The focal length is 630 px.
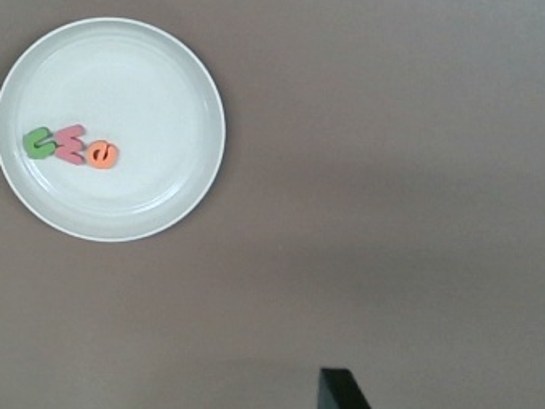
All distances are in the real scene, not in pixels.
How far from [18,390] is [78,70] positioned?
0.332 meters

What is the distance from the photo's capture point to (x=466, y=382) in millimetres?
696

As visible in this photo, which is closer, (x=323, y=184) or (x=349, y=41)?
(x=349, y=41)

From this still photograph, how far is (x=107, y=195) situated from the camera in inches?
22.00

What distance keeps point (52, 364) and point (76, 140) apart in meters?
0.233

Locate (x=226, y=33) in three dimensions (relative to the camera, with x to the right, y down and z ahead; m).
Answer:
(-0.040, -0.149, 0.533)

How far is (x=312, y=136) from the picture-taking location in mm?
578

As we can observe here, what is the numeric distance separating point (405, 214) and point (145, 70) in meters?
0.281

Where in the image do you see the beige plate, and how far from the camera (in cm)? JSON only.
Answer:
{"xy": [131, 74], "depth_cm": 52.6}

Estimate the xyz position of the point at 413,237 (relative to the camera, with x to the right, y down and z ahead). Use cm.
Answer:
(13.3, 3.0, 62.9)

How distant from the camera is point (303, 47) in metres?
0.550

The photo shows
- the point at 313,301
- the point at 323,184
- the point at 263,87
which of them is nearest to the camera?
the point at 263,87

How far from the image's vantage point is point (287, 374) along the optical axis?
0.658 m

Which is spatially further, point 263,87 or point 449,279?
point 449,279

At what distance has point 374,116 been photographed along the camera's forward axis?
0.583 metres

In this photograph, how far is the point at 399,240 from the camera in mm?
628

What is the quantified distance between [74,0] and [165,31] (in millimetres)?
81

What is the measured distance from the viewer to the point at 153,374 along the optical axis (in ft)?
2.075
